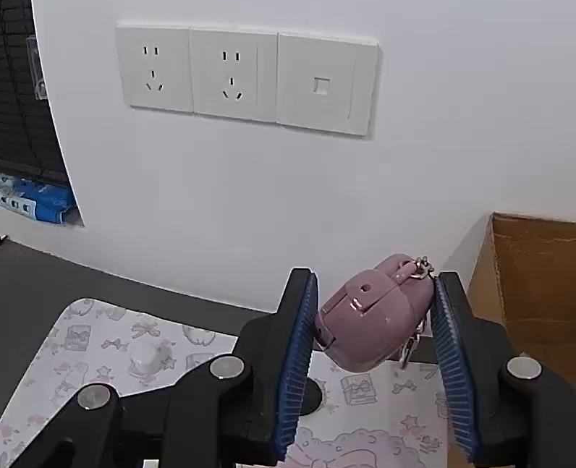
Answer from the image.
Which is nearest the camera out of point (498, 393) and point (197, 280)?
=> point (498, 393)
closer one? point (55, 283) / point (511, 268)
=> point (511, 268)
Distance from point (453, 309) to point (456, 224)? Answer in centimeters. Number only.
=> 35.1
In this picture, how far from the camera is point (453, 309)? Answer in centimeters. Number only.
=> 9.8
